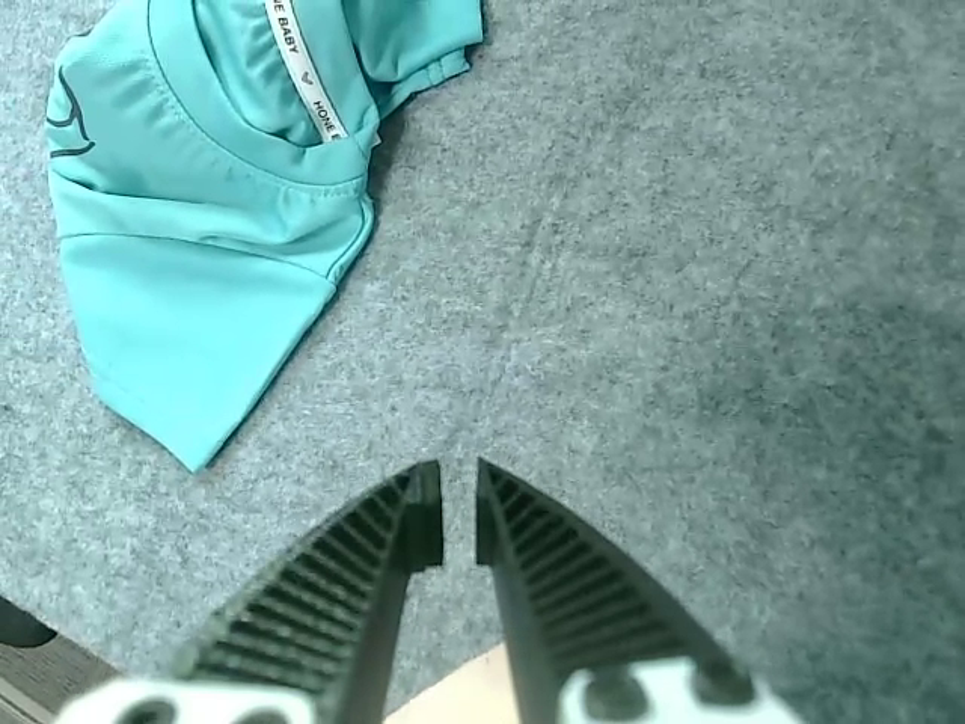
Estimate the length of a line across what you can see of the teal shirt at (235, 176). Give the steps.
Physical size ≈ 13.9 cm
Edge pixels: (55, 72), (361, 250)
Apparent size = √((361 - 55)² + (250 - 72)²) = 354 px
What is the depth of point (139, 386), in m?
0.308
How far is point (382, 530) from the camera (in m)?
0.111
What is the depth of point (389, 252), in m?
0.296
